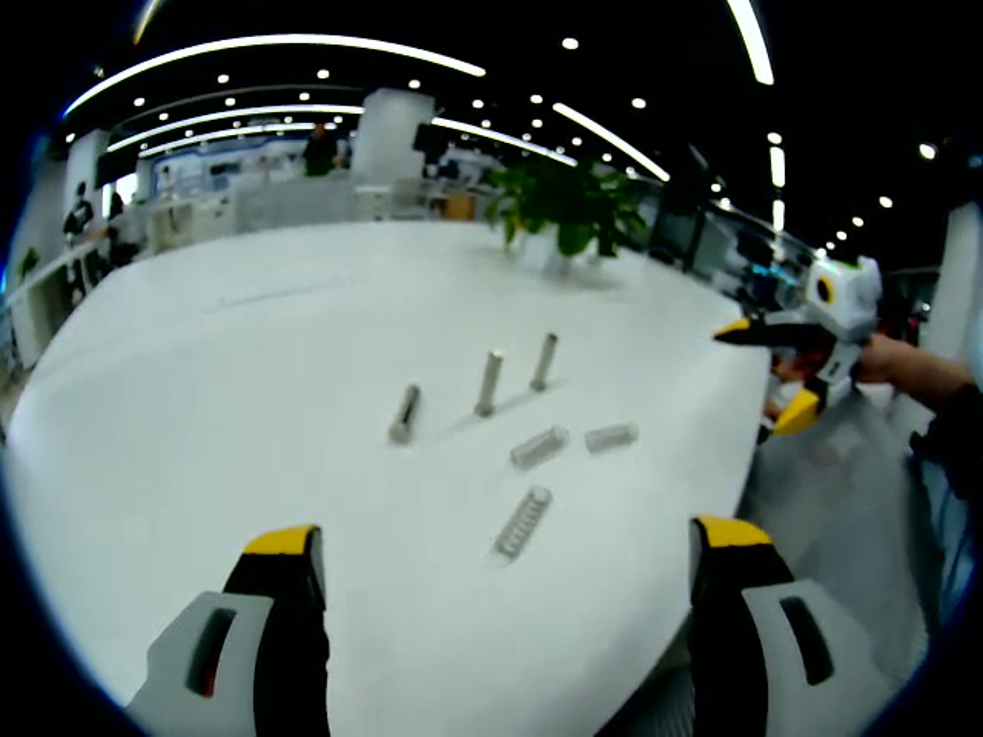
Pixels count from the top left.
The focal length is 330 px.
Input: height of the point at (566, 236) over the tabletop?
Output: 10.5 cm
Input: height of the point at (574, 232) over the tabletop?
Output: 11.8 cm
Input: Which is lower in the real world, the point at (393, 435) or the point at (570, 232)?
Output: the point at (393, 435)
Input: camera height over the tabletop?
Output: 17.7 cm
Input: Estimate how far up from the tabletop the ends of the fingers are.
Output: 6.8 cm
